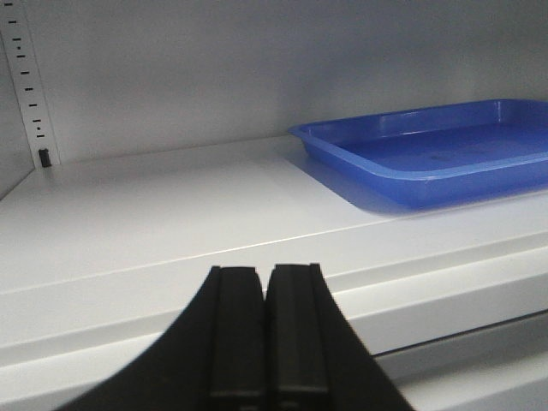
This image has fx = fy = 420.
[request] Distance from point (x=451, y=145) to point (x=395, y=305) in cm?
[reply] 31.6 cm
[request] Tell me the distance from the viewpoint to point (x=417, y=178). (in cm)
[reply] 27.9 cm
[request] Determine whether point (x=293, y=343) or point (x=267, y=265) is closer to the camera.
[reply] point (x=293, y=343)
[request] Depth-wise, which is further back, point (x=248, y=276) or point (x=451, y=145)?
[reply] point (x=451, y=145)
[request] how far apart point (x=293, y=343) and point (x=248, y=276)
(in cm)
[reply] 2.8 cm
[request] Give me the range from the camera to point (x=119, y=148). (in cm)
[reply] 57.2 cm
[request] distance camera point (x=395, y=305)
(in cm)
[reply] 20.7 cm
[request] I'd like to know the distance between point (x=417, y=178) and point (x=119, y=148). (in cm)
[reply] 41.9 cm
